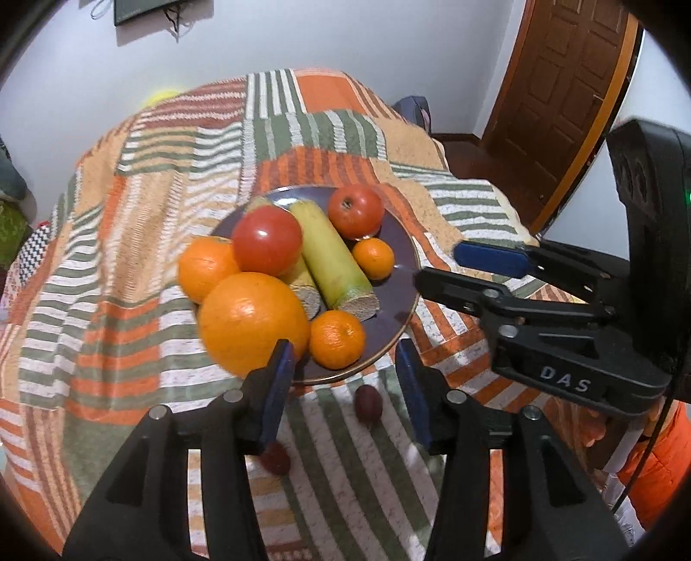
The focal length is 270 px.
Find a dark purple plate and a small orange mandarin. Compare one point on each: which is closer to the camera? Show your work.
Dark purple plate: at (397, 294), depth ≈ 20.2 cm
Small orange mandarin: at (337, 334), depth ≈ 15.7 cm
Depths: 15.7 < 20.2
Closer: small orange mandarin
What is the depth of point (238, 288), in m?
0.133
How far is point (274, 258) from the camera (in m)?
0.153
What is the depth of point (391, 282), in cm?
21.0
